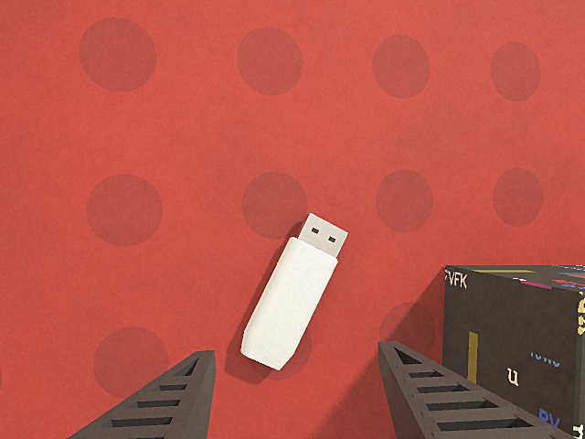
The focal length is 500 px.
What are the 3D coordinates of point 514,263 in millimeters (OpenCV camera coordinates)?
(80, 16, 180)

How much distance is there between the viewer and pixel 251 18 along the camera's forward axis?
154 millimetres

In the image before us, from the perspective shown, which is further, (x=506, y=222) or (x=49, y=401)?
(x=506, y=222)

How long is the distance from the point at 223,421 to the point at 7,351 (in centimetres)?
6.5

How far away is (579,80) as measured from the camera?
186 millimetres

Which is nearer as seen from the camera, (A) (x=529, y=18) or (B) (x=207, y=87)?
(B) (x=207, y=87)

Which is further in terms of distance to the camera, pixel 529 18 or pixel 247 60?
pixel 529 18

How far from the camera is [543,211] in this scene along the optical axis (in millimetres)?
183

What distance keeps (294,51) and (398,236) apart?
69 mm

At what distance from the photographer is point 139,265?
5.80 inches

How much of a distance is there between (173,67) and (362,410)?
12.5 centimetres

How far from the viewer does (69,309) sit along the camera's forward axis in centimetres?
14.3

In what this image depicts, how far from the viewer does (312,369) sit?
0.531ft

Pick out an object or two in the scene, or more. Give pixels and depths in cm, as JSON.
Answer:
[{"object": "plug", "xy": [292, 293], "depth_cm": 15.2}]

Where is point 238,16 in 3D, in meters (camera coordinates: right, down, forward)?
(-0.017, -0.062, 0.153)

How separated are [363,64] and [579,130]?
0.290 feet

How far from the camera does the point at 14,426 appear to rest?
140 mm

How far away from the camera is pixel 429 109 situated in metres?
0.170
